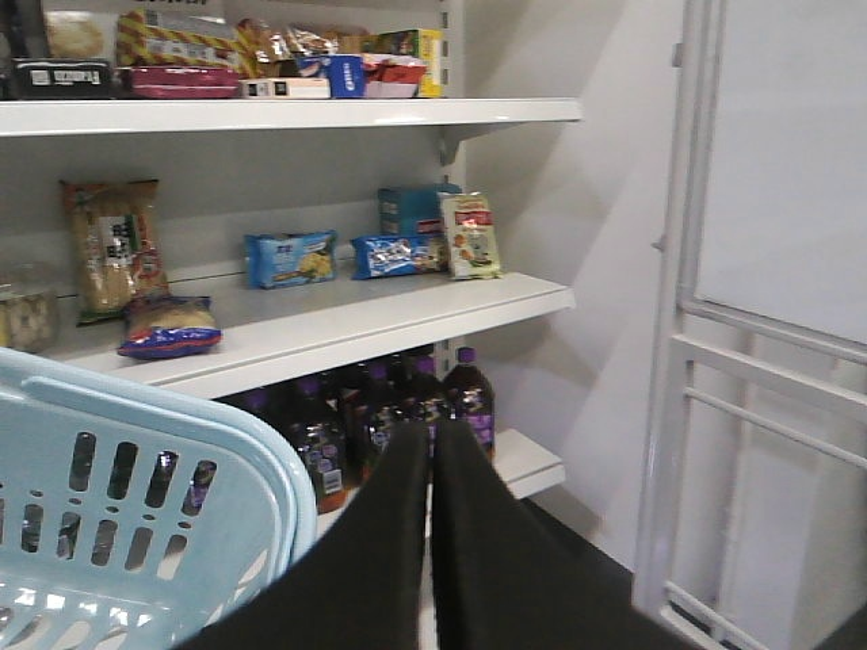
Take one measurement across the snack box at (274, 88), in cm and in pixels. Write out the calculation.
Physical span ≈ 10.5 cm
Endpoints: (241, 88), (328, 88)
Span in pixels = 328 - 241 = 87 px
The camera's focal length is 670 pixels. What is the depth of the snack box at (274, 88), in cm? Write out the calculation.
Depth = focal length * physical span / span in pixels = 670 * 10.5 / 87 = 80.9 cm
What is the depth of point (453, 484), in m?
0.093
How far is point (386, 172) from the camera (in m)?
1.275
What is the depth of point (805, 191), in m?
0.612
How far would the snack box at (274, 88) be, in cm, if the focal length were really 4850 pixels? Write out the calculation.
Depth = focal length * physical span / span in pixels = 4850 * 10.5 / 87 = 585.3 cm
